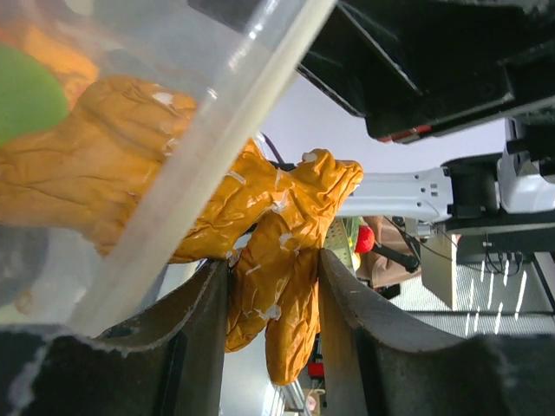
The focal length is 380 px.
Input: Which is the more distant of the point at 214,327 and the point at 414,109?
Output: point at 414,109
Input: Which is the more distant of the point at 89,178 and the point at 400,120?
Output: point at 400,120
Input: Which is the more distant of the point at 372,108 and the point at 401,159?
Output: point at 401,159
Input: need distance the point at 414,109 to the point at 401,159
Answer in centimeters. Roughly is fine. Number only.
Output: 64
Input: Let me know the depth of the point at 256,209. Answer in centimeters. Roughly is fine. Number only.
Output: 12
